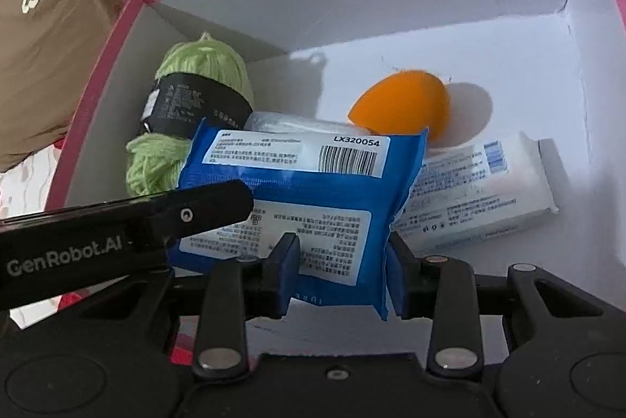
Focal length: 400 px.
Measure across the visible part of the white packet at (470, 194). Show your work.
True size ~ 4.4 cm
Edges: (459, 147), (480, 238)
Size in pixels = sqrt((480 - 459)**2 + (238 - 147)**2) = 93 px
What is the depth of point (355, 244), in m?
0.131
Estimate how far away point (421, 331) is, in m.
0.181
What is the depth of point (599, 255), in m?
0.142
